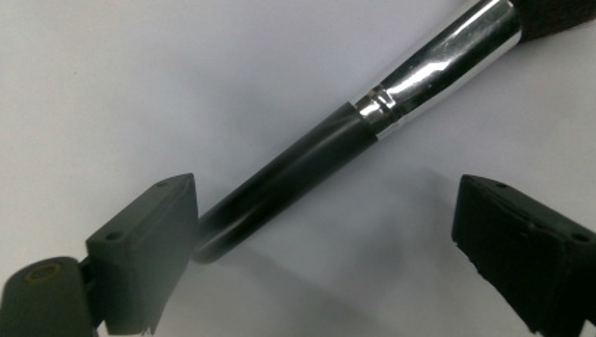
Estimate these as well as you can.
<question>What's the depth of the black-handled makeup brush at (x=302, y=172) in this frame? (in centimetres)</question>
<answer>Roughly 10.1cm.</answer>
<question>Which is closer: the spot at (x=259, y=313), the silver ferrule at (x=435, y=66)?</question>
<answer>The silver ferrule at (x=435, y=66).</answer>
<question>Need depth of the spot at (x=321, y=35) from the camera. (in centimetres)</question>
<answer>Roughly 11.0cm.</answer>
<question>Tell me the distance from the camera to the spot at (x=30, y=214). (in centimetres)</question>
<answer>Roughly 13.0cm.</answer>
<question>The spot at (x=21, y=164) — depth? (in centimetres)</question>
<answer>Roughly 12.8cm.</answer>
<question>Looking at this photo, what's the depth of the spot at (x=332, y=68)? (in centimetres)</question>
<answer>Roughly 11.1cm.</answer>
<question>What distance separates the black-handled makeup brush at (x=302, y=172) from the silver ferrule at (x=435, y=66)? (in centimetres)</question>
<answer>Roughly 5.2cm.</answer>
